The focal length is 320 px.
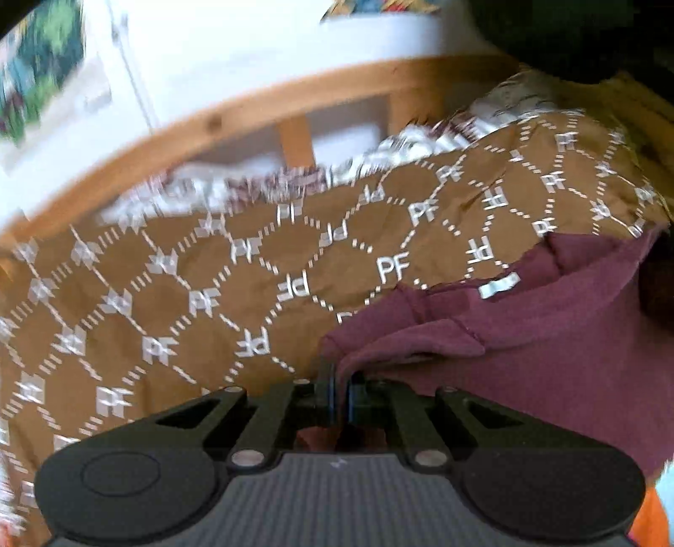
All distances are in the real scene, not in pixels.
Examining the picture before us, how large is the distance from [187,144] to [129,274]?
205 millimetres

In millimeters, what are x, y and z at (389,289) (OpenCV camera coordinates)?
(47, -3, 297)

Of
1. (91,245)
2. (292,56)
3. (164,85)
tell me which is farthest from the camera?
(292,56)

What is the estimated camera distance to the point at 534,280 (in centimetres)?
27.5

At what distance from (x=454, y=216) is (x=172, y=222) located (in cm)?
32.2

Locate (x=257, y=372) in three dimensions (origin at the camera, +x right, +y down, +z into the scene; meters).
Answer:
(-0.076, 0.074, 0.277)

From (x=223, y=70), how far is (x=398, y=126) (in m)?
0.300

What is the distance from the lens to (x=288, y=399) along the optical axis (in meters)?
0.090

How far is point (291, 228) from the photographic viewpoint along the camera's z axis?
34.4 centimetres

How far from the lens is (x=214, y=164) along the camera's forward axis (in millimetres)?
416

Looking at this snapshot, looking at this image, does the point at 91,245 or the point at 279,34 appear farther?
the point at 279,34

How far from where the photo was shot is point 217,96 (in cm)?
38.6

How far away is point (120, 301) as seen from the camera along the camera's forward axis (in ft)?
0.884

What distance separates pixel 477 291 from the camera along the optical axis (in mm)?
278

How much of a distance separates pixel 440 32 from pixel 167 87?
1.587 ft

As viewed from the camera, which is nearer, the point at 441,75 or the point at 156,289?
the point at 156,289

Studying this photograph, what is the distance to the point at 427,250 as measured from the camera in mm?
300

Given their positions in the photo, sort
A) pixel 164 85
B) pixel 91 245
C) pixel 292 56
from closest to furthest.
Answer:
pixel 91 245
pixel 164 85
pixel 292 56

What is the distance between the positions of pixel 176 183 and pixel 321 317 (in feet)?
0.943

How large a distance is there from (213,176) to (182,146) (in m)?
0.068

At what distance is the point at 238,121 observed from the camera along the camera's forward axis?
0.374 m

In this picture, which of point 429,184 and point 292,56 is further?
point 292,56

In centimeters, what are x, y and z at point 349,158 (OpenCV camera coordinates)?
(1.5, -22.9, 50.2)
